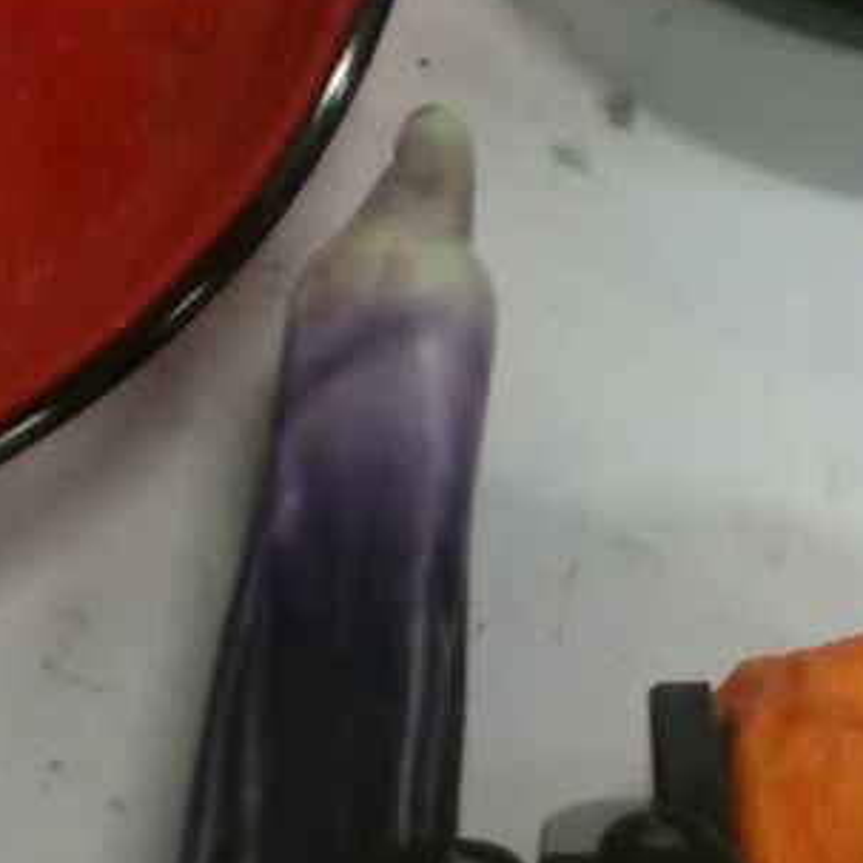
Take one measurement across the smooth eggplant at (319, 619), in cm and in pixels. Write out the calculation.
True span: about 3.1 cm
Endpoints: (230, 607), (466, 641)
Span in the image = sqrt((466 - 230)^2 + (641 - 607)^2) = 238 px
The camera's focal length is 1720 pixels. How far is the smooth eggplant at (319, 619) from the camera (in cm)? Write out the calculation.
Depth = focal length * true span / span in the image = 1720 * 3.1 / 238 = 22.4 cm
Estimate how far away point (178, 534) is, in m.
0.255
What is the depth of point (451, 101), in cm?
27.7
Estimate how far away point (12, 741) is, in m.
0.246
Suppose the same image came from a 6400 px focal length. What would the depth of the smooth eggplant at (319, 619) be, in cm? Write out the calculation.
Depth = focal length * true span / span in the image = 6400 * 3.1 / 238 = 83.4 cm
